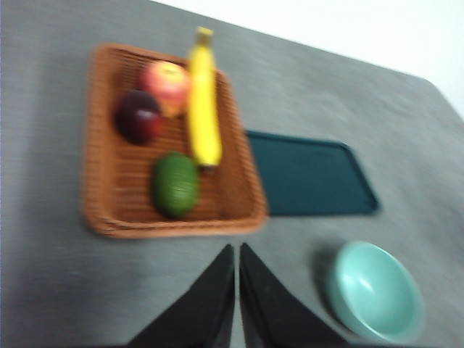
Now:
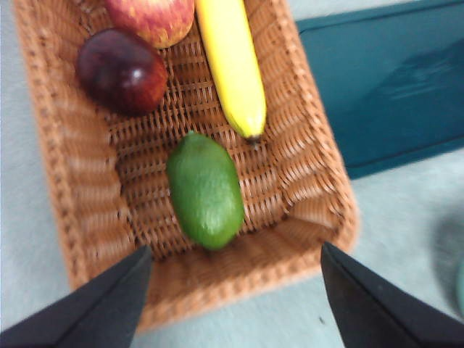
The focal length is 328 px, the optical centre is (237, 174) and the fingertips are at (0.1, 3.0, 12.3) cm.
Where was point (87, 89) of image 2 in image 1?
[115, 120]
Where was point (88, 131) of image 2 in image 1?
[110, 140]
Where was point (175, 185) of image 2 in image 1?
[158, 173]
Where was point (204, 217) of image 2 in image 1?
[172, 191]
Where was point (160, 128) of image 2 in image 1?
[150, 156]
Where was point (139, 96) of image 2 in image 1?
[145, 127]
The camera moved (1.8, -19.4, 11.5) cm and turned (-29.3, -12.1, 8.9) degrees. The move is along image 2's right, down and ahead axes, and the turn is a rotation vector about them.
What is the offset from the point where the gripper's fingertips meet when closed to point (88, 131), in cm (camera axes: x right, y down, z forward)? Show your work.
Same point in image 1: (110, 140)
Lens distortion: small
With the camera's turn undone = (110, 140) rotated by (29.3, 12.1, -8.9) degrees = (151, -28)
Shift in y = -28 - 131 = -159 px
Pixels from centre = -28 - 174 = -202 px
Depth = (focal length · move down - pixels from centre · move ahead) / shift = (328 · (-19.4) - (-202) · 11.5) / (-159) = (-6363.2 - (-2323)) / (-159) = -4040.2 / (-159) = 25.4 cm
Right of the camera = (x - centre x) · depth / focal length = (88 - 237) · 25.4 / 328 = -11.5 cm
Down from the camera = (y - centre y) · depth / focal length = (131 - 174) · 25.4 / 328 = -3.3 cm
Offset = (right, down, depth) - fingertips = (-11.5, -3.3, 25.4) - (0.1, 3.0, 12.3) = (-11.6, -6.3, 13.1) cm
Is that point where the fingertips would close? no
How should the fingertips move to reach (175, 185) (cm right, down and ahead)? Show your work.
Same point in image 1: (158, 173)
Lens distortion: small
With the camera's turn undone = (158, 173) rotated by (29.3, 12.1, -8.9) degrees = (211, 1)
Shift in y = 1 - 185 = -184 px
Pixels from centre = 1 - 174 = -173 px
Depth = (focal length · move down - pixels from centre · move ahead) / shift = (328 · (-19.4) - (-173) · 11.5) / (-184) = (-6363.2 - (-1989.5)) / (-184) = -4373.7 / (-184) = 23.8 cm
Right of the camera = (x - centre x) · depth / focal length = (175 - 237) · 23.8 / 328 = -4.5 cm
Down from the camera = (y - centre y) · depth / focal length = (185 - 174) · 23.8 / 328 = 0.8 cm
Offset = (right, down, depth) - fingertips = (-4.5, 0.8, 23.8) - (0.1, 3.0, 12.3) = (-4.6, -2.2, 11.5) cm
Is that point where the fingertips would close? no
